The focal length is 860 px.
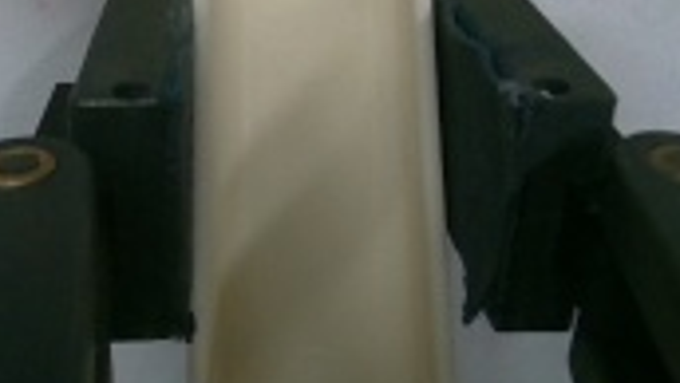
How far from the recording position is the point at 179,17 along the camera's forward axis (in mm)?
85

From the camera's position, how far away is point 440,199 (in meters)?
0.093

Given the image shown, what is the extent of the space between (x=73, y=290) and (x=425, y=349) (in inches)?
1.85

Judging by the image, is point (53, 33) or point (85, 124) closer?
point (85, 124)

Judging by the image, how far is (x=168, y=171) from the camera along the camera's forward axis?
7.5 centimetres

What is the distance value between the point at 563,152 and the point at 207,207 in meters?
0.039

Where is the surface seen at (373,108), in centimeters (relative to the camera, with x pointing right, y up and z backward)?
(0.4, 0.9, -9.7)

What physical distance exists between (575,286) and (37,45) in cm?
7.1

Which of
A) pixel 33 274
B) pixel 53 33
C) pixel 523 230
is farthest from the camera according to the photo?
pixel 53 33

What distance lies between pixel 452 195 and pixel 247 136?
0.024 m

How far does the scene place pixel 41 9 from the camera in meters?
0.108

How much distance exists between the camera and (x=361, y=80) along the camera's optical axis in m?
0.097

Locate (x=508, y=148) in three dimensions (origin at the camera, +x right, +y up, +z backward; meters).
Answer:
(0.015, 0.004, -0.077)

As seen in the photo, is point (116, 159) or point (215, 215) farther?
point (215, 215)

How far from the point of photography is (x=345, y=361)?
96mm

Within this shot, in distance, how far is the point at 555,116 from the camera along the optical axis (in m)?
0.076

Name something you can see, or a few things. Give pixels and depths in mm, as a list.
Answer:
- dustpan handle [322,270]: 96 mm

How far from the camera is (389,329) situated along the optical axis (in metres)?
0.096
